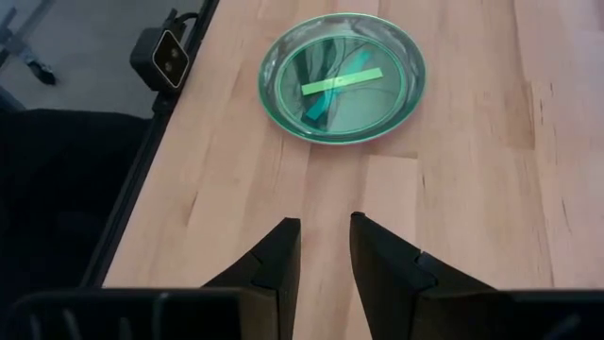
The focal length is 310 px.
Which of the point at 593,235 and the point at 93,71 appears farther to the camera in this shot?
the point at 93,71

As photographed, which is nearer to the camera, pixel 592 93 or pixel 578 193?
pixel 578 193

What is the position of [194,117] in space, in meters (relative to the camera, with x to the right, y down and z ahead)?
(-0.102, -0.053, 0.298)

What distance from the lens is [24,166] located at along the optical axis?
0.325 meters

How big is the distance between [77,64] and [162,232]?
163.2 cm

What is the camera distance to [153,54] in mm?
286

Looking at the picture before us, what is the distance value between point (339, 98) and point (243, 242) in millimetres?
153

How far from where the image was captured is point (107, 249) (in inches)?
9.88

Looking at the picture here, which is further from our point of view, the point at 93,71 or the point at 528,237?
the point at 93,71

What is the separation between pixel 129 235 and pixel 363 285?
0.230m

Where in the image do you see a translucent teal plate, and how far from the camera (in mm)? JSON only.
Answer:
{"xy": [342, 77], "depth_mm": 295}

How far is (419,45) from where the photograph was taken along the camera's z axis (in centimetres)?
30.6

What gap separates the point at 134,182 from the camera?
274 mm

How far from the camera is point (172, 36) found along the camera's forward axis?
306 millimetres

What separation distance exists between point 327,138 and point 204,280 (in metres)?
0.149

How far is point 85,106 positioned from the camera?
133.4 cm

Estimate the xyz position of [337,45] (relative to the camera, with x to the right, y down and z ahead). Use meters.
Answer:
(0.038, -0.128, 0.311)

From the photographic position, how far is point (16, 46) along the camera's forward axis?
157.3cm
